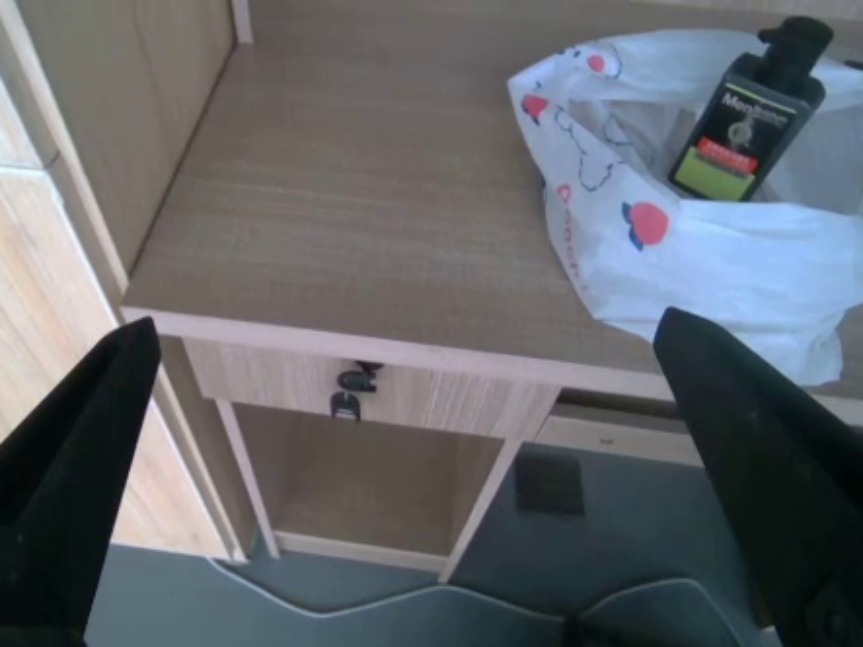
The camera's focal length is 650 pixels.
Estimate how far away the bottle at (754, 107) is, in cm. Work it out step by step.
Real span ≈ 5.9 cm
Opposite edges: (722, 83), (793, 137)
Span in pixels = √((793 - 722)² + (137 - 83)²) = 89 px
Distance = focal length × real span / span in pixels = 650 × 5.9 / 89 = 43.1 cm
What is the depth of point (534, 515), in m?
1.070
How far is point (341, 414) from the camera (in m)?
0.494
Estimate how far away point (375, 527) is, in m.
0.940
